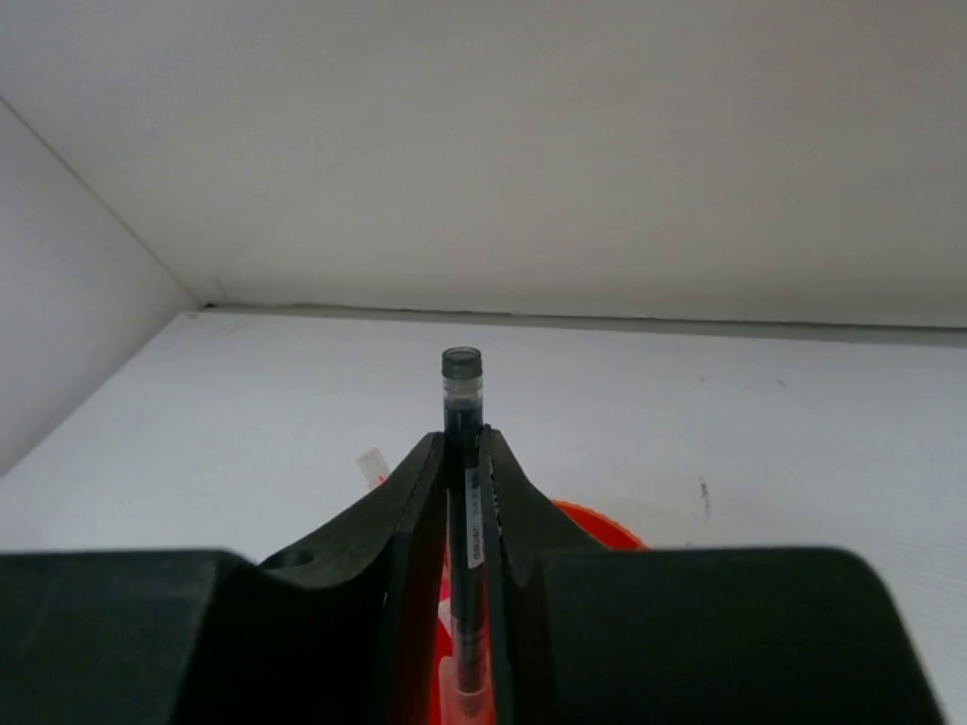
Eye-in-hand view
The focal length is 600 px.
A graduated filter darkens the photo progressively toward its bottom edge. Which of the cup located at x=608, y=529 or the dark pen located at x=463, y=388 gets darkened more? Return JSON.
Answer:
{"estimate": "the cup"}
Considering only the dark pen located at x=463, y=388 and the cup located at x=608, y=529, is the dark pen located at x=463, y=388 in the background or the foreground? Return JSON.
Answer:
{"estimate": "the foreground"}
